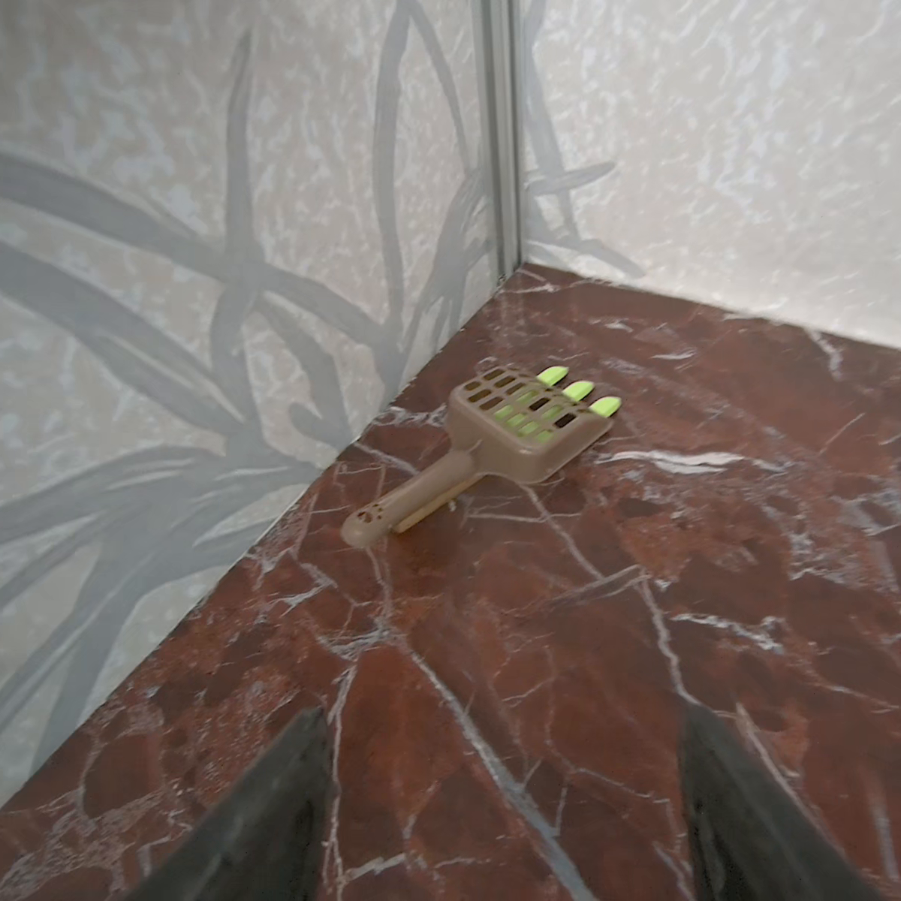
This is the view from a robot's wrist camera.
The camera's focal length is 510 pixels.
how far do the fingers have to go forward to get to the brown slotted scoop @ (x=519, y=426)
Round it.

9 in from the fingertips.

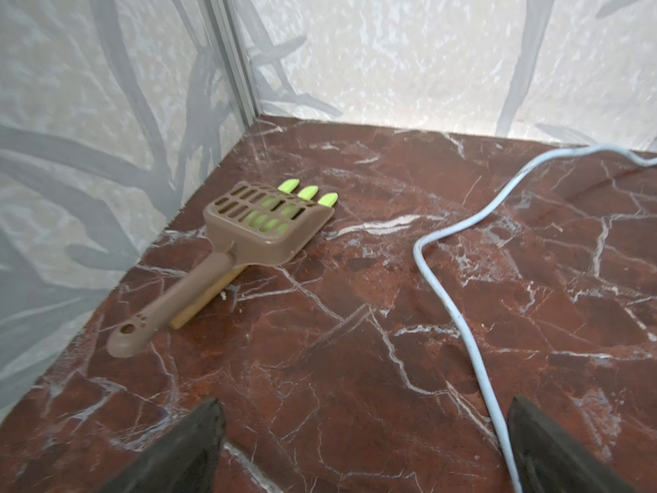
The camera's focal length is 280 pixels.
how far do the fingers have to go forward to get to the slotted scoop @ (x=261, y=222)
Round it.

6 in from the fingertips.

